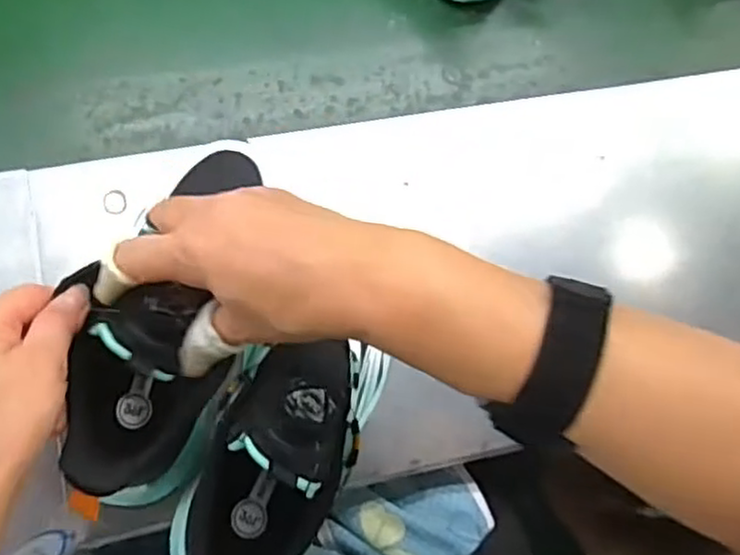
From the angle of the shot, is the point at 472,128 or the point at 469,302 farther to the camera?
the point at 472,128

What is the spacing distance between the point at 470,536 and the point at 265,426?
0.201 metres

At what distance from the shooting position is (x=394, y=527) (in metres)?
0.460

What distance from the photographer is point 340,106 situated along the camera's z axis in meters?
0.520

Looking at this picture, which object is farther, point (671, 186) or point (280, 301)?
point (671, 186)

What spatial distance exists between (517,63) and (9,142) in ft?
1.297

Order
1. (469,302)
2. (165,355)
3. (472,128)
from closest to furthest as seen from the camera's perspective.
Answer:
(469,302) < (165,355) < (472,128)

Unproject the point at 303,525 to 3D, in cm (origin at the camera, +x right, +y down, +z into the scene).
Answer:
(-3.6, 12.3, 36.1)

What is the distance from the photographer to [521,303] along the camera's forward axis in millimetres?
279

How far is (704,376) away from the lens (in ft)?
0.944

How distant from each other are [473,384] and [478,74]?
346 mm

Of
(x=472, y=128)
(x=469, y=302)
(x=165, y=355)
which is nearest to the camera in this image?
(x=469, y=302)

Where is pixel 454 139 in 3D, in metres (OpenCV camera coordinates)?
(0.058, -0.103, 0.528)

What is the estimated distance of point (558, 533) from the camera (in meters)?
1.170

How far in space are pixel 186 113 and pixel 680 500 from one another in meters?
0.378

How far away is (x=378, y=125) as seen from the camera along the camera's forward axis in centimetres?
51.6

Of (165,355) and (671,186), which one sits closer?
(165,355)

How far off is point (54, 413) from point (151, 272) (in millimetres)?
77

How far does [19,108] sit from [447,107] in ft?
1.049

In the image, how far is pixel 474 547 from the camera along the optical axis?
462 mm

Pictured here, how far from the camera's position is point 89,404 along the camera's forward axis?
35.8 cm

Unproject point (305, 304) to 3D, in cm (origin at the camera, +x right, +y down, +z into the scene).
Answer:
(-2.8, 1.0, 28.4)

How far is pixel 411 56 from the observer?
54.8cm
